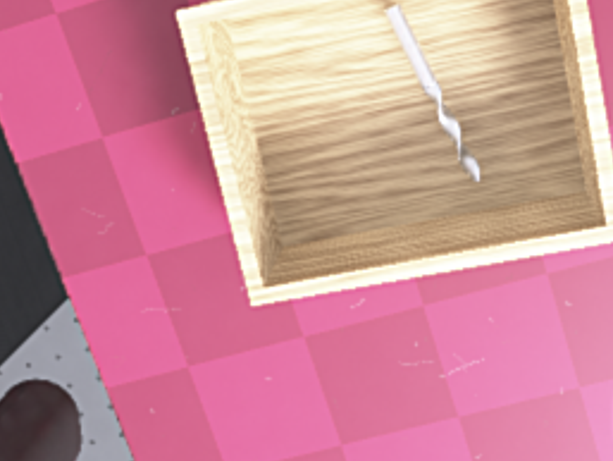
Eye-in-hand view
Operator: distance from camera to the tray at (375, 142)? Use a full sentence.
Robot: Measured from the camera, the tray at (375, 142) is 311 mm away.
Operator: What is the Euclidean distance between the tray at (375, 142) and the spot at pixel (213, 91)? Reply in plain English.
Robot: Straight-line distance, the tray at (375, 142) to the spot at pixel (213, 91): 67 mm.
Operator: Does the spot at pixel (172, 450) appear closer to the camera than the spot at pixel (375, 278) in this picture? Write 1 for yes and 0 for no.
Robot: 0
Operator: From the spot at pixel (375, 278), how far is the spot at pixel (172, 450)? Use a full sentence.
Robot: distance from the spot at pixel (375, 278) to the spot at pixel (172, 450) is roughly 131 mm
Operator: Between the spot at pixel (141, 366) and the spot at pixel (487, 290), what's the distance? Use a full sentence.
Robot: Measured point to point, the spot at pixel (141, 366) and the spot at pixel (487, 290) are 138 mm apart.
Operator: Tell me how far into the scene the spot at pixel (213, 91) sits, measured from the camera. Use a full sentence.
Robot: The spot at pixel (213, 91) lies at roughly 274 mm from the camera.
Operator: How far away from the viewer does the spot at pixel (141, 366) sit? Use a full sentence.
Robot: In this image, the depth of the spot at pixel (141, 366) is roughly 358 mm.
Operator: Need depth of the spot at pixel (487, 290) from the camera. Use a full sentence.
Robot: The camera sees the spot at pixel (487, 290) at a depth of 327 mm.
